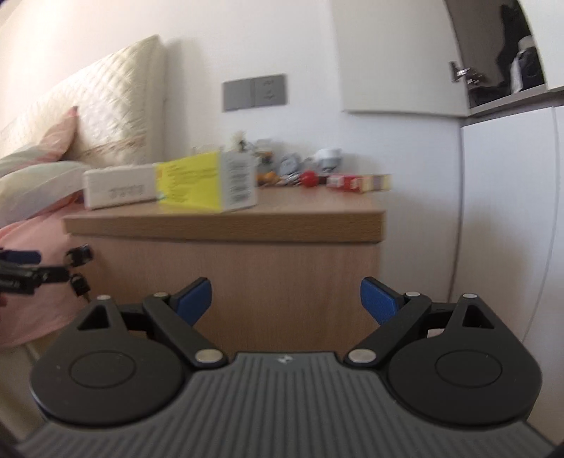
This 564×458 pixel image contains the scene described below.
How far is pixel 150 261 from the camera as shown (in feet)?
0.807

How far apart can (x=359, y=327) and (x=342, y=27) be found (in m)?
0.675

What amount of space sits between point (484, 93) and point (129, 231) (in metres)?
0.756

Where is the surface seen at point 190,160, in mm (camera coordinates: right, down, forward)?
(-96, -57, 245)

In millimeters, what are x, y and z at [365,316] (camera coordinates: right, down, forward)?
(69, 88, 213)

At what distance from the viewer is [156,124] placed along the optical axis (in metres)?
0.627

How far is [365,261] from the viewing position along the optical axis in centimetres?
20.3

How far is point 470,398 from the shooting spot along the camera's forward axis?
0.110ft

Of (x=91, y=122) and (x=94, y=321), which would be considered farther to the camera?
(x=91, y=122)

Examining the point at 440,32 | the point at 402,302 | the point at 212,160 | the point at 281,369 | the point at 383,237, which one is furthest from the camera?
the point at 440,32

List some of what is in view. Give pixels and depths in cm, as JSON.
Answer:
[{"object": "key", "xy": [79, 255], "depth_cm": 25.5}, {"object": "yellow box", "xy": [197, 181], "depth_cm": 23.8}, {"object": "tissue pack", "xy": [120, 189], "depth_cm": 32.7}, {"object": "red-and-yellow pack", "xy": [359, 183], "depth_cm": 31.7}, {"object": "white cabinet", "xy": [510, 211], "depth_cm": 37.0}]

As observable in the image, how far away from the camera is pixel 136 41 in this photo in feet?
2.085

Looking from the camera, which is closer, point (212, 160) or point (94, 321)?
point (94, 321)

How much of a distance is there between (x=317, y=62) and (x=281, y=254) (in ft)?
1.884

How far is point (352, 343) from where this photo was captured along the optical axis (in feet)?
0.727

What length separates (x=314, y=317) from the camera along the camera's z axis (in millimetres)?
223

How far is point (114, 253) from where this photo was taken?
257 millimetres

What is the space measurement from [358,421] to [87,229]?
342 mm
